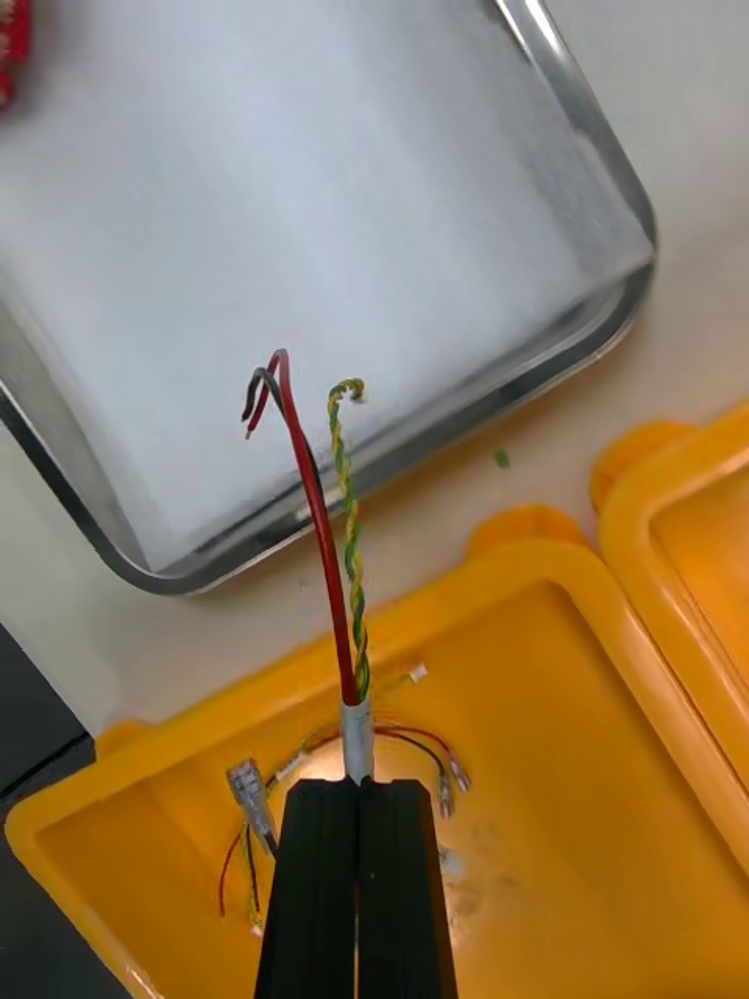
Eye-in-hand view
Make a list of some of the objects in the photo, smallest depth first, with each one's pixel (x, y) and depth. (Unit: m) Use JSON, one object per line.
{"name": "yellow plastic bin", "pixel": [671, 500], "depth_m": 0.186}
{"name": "white paper sheet", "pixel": [387, 194], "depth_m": 0.235}
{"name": "small green scrap", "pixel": [501, 458], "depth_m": 0.262}
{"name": "metal tray", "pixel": [33, 408], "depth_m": 0.273}
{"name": "yellow plastic bin", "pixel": [599, 839], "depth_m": 0.298}
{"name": "wire connector cable", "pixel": [461, 776], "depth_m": 0.301}
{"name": "wire connector cable", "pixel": [447, 804], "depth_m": 0.306}

